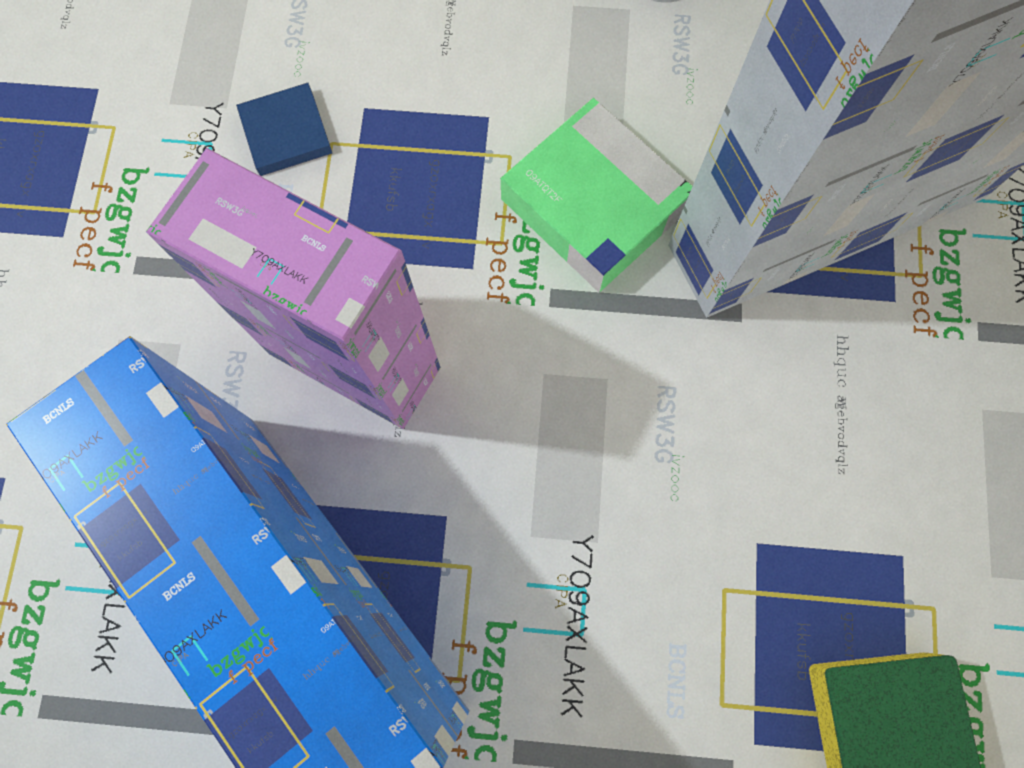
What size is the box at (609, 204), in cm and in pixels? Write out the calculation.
True size ≈ 8.8 cm
Opposite edges: (542, 141), (651, 244)
Size in the image = √((651 - 542)² + (244 - 141)²) = 150 px
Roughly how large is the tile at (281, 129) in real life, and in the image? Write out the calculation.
True size ≈ 4.7 cm
Opposite edges: (247, 140), (320, 117)
Size in the image = √((320 - 247)² + (140 - 117)²) = 77 px
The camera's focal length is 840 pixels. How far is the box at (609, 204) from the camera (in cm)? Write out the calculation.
Depth = focal length · true size / size in the image = 840 · 8.8 / 150 = 49.3 cm
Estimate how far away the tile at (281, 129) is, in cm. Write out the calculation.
Depth = focal length · true size / size in the image = 840 · 4.7 / 77 = 51.3 cm
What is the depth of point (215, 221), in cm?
32.8
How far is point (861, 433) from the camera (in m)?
0.477
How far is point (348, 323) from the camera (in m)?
0.317
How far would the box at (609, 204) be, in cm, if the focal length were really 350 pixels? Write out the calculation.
Depth = focal length · true size / size in the image = 350 · 8.8 / 150 = 20.5 cm
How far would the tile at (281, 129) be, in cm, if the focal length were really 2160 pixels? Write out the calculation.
Depth = focal length · true size / size in the image = 2160 · 4.7 / 77 = 131.8 cm
